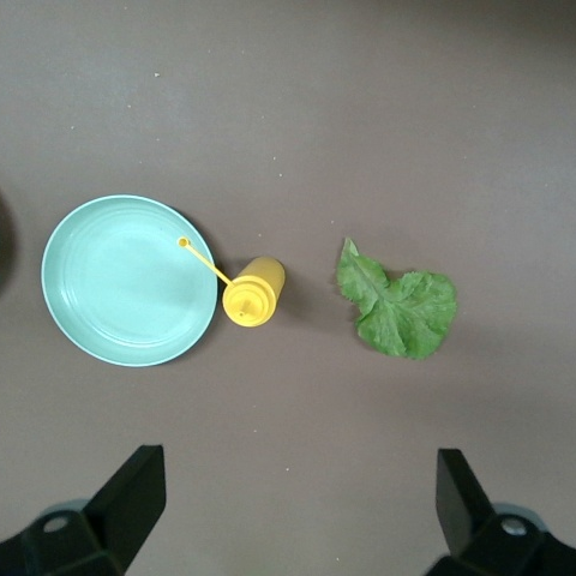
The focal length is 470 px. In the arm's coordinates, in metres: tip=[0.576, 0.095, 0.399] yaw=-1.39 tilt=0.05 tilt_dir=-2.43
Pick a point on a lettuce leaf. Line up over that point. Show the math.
Lettuce leaf: at (408, 312)
Where the gripper would land: (315, 287)
Gap right in the image ≈ 0.112 m
Gap up in the image ≈ -0.030 m
Image right, in the arm's axes = (cos(yaw), sin(yaw)) = (cos(-1.39), sin(-1.39)) = (0.180, -0.984)
Image up, in the arm's axes = (-sin(yaw), cos(yaw)) = (0.984, 0.180)
Move = gap right · image right + gap up · image up = 0.112 · (0.180, -0.984) + (-0.030) · (0.984, 0.180) = (-0.009, -0.116) m
Goal = tip + move = (0.576, 0.095) + (-0.009, -0.116) = (0.567, -0.021) m
Distance to move = √((-0.009)² + (-0.116)²) = 0.116 m
Already lined up (within 0.02 m)? 0.116 ≥ 0.02, so no
